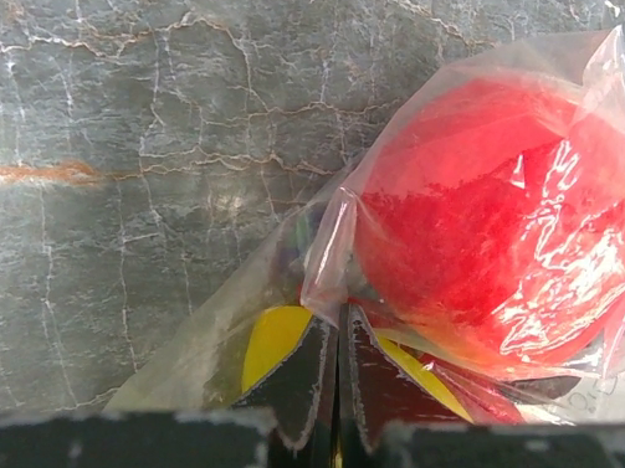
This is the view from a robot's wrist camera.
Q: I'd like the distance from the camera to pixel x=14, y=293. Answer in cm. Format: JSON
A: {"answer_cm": 14.3}
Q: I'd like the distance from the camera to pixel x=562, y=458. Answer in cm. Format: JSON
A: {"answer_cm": 3.1}
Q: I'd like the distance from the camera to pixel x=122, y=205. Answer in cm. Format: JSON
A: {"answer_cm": 14.9}
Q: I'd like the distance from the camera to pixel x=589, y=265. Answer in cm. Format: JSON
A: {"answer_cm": 13.2}
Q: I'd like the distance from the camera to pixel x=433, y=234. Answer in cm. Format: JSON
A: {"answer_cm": 12.5}
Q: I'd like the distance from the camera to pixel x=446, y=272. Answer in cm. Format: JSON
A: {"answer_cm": 12.6}
